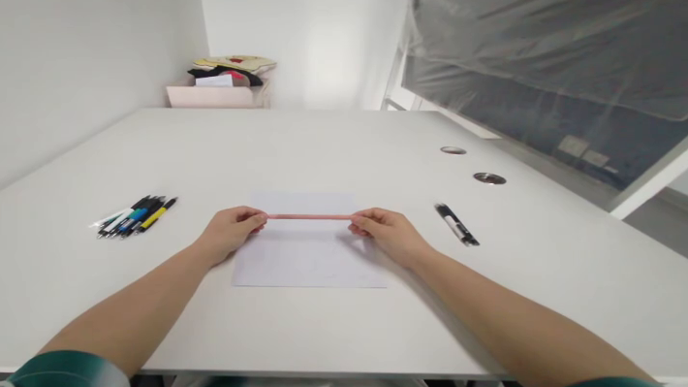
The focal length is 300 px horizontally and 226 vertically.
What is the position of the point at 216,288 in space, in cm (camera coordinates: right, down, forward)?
(-16.4, 16.3, 35.2)

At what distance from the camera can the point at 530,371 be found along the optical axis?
1.002ft

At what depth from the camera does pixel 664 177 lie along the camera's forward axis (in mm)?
698

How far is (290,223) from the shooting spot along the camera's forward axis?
1.710ft

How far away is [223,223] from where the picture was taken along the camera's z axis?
1.326ft

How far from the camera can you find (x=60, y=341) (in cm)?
20.8

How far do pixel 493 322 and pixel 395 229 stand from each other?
176mm

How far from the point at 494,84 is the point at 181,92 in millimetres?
1302

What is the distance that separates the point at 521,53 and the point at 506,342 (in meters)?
1.037

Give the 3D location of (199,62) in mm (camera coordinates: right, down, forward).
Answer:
(-894, -1065, 1809)

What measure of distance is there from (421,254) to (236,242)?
9.90 inches

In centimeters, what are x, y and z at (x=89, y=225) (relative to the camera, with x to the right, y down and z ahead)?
(-44.0, 7.2, 44.2)

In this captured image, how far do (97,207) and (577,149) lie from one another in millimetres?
1150

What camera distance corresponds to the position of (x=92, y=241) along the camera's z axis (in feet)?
1.342

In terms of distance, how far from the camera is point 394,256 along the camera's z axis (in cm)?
43.7

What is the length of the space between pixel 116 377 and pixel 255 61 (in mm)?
2295

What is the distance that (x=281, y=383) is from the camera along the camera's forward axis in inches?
12.73

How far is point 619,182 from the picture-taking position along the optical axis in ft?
2.677
